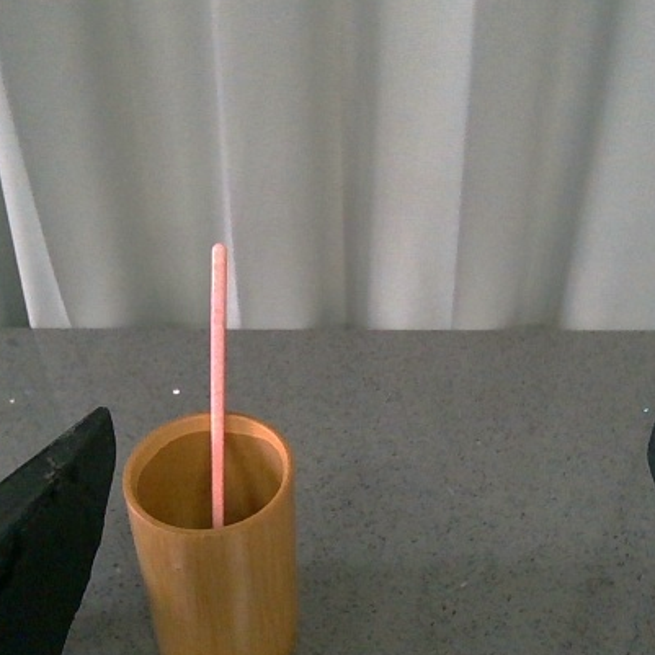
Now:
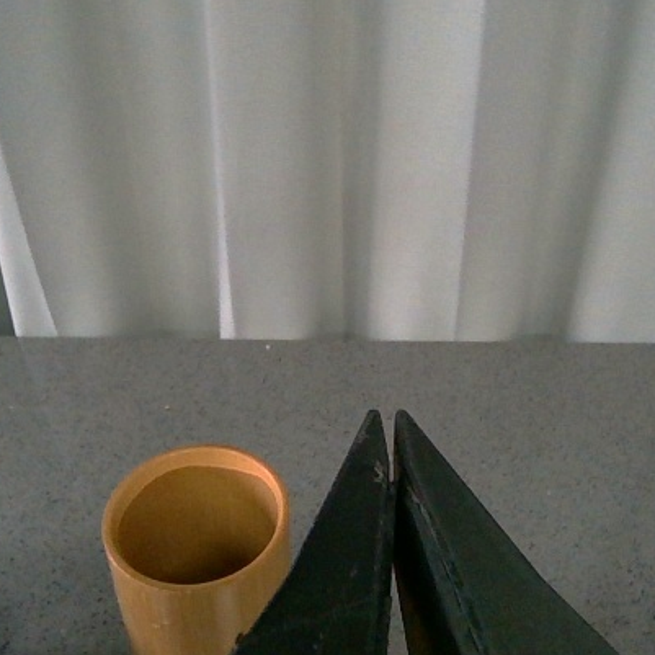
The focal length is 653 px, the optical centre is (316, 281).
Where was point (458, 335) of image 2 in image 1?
[455, 324]
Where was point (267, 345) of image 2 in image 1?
[271, 334]
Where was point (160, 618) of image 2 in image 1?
[176, 561]
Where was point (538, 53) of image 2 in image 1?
[526, 52]
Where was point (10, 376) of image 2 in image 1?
[26, 365]
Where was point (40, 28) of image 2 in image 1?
[56, 33]
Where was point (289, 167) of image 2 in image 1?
[292, 163]
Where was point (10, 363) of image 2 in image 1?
[26, 352]
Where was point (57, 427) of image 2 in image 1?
[73, 410]
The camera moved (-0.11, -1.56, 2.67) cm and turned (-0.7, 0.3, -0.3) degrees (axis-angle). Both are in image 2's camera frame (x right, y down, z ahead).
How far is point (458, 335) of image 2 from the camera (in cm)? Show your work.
Same point in image 1: (455, 324)
Lens distortion: small
Without the rotation = (455, 324) rotated by (0.7, -0.3, 0.3) degrees = (451, 317)
Disparity in y = 317 - 335 = -18 px
Pixels from centre = 317 - 281 = 36 px
Depth = (focal length * move down - pixels from centre * move ahead) / disparity = (653 * (-1.56) - 36 * 2.67) / (-18) = (-1018.68 - 96.12) / (-18) = -1114.8 / (-18) = 61.9 cm
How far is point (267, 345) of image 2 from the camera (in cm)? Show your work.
Same point in image 1: (271, 334)
Lens distortion: small
Without the rotation = (271, 334) rotated by (0.7, -0.3, 0.3) degrees = (267, 326)
Disparity in y = 326 - 345 = -19 px
Pixels from centre = 326 - 281 = 45 px
Depth = (focal length * move down - pixels from centre * move ahead) / disparity = (653 * (-1.56) - 45 * 2.67) / (-19) = (-1018.68 - 120.15) / (-19) = -1138.83 / (-19) = 59.9 cm
